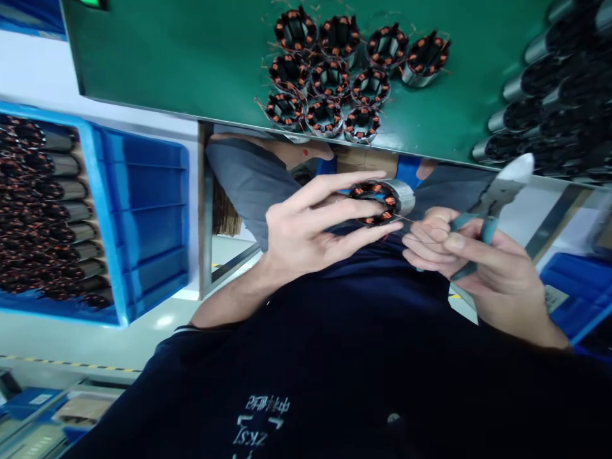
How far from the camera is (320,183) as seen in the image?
16.0 cm

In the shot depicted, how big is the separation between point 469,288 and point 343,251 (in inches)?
6.07

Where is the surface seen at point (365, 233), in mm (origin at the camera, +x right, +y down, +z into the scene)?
(54, 5, 172)

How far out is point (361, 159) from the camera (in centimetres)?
96.9

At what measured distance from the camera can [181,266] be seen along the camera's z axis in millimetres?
579

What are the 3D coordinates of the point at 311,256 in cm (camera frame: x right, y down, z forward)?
(0.6, 3.2, 18.3)

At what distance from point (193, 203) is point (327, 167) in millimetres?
666

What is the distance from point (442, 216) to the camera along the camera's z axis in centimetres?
14.7

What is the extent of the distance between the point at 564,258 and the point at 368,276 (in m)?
0.50

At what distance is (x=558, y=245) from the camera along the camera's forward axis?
1.255 ft

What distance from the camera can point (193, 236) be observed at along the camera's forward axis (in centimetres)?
54.6

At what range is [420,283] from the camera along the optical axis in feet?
0.96

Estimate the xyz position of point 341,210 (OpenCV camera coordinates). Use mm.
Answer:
(28, -19, 150)

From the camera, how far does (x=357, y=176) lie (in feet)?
0.52

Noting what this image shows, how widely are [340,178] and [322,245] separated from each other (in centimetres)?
7.8

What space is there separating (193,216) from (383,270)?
0.46 metres

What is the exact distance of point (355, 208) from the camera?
14.8 cm
